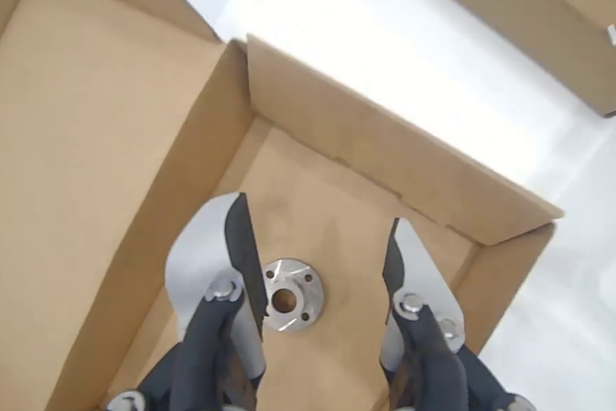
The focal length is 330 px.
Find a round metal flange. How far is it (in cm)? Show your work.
Location: (294, 287)
Opposite edges: (293, 259), (295, 330)
Apparent size = sqrt((295 - 293)^2 + (330 - 259)^2) = 71 px
Real size: about 5.5 cm
Depth = focal length * real size / apparent size = 330 * 5.5 / 71 = 25.6 cm
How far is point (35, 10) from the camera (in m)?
0.231
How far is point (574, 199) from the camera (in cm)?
23.6
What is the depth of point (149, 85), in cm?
20.1
